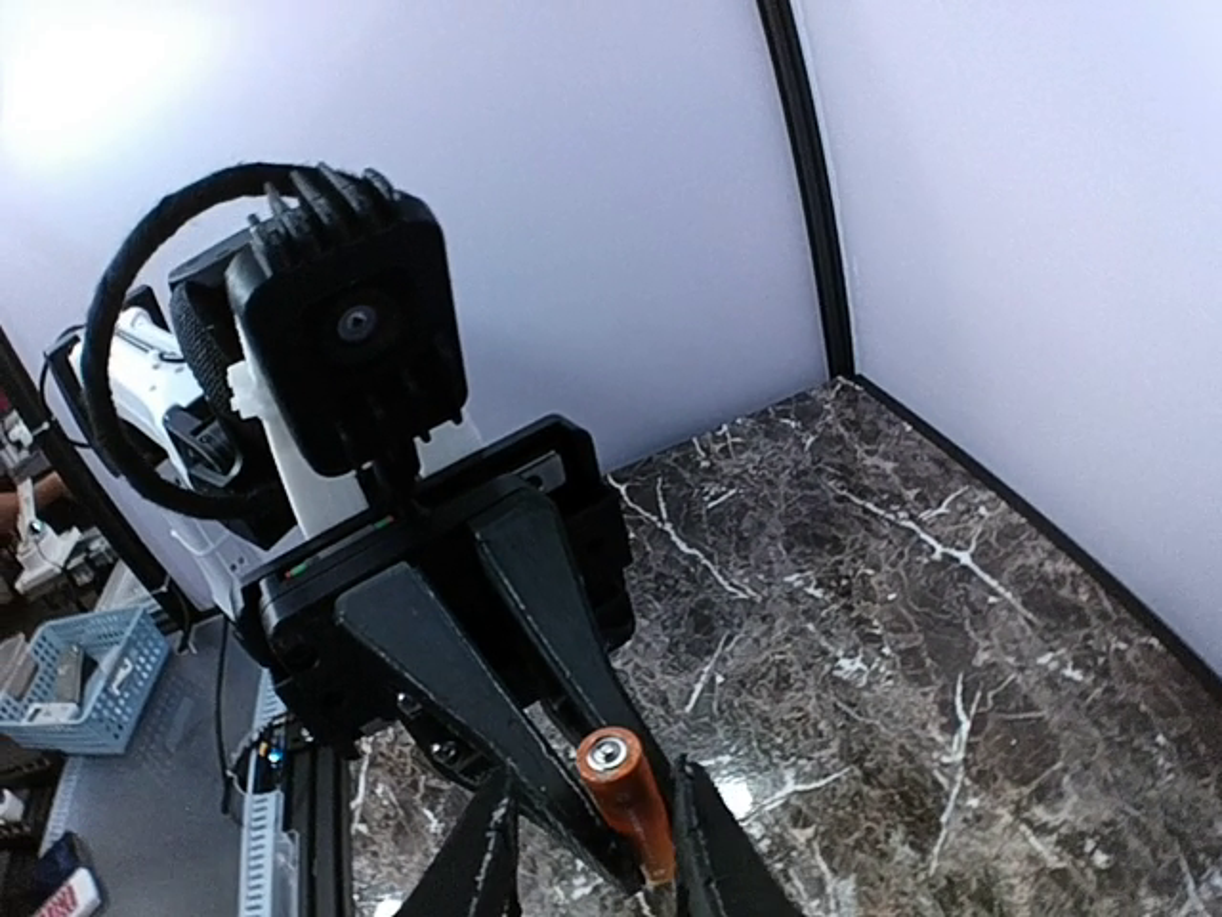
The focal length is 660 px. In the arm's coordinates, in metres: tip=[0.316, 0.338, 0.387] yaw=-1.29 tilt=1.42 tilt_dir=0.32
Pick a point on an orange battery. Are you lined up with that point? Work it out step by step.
Orange battery: at (613, 765)
Going straight down, the gripper lands at: (595, 792)
Gap right in the image ≈ 0.005 m
Gap up in the image ≈ 0.001 m
Image right, in the arm's axes = (cos(yaw), sin(yaw)) = (cos(-1.29), sin(-1.29)) = (0.277, -0.961)
Image up, in the arm's axes = (-sin(yaw), cos(yaw)) = (0.961, 0.277)
Move = gap right × image right + gap up × image up = 0.005 × (0.277, -0.961) + 0.001 × (0.961, 0.277) = (0.002, -0.005) m
New position = tip + move = (0.316, 0.338) + (0.002, -0.005) = (0.318, 0.333) m
Length of the move = √(0.002² + (-0.005)²) = 0.005 m
Lined up (within 0.02 m)? 0.005 < 0.02, so yes
